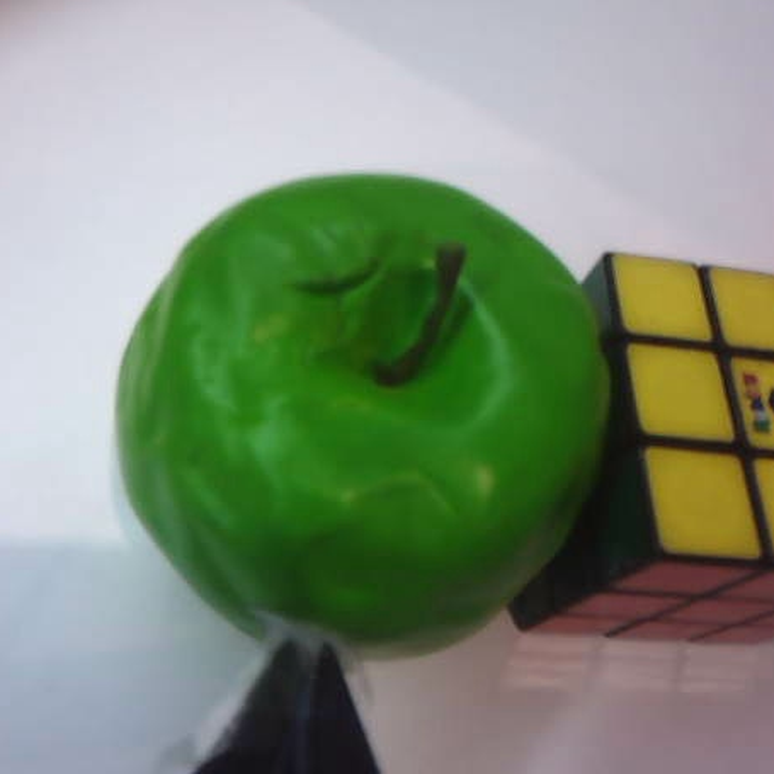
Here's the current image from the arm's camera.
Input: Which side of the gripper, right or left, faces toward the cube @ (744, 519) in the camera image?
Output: Right
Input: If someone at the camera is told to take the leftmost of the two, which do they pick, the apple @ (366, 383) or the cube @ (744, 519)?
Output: The apple
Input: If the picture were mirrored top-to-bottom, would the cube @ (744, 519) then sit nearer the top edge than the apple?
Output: Yes
